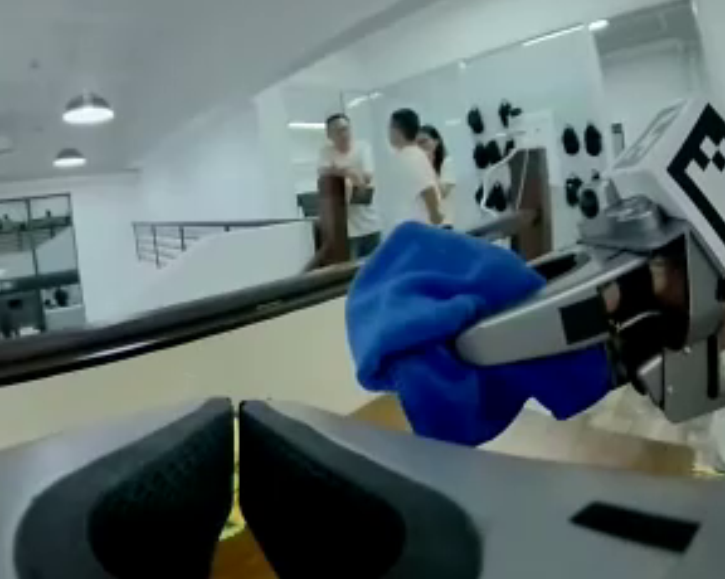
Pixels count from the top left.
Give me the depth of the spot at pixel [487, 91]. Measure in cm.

360.3 cm.

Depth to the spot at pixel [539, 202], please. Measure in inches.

70.2 in.

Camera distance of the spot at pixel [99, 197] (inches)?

190.3 in.

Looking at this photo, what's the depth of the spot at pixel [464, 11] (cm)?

327.3 cm.

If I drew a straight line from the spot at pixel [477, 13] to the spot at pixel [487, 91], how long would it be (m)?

0.770 m.

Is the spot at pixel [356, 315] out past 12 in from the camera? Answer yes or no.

No.

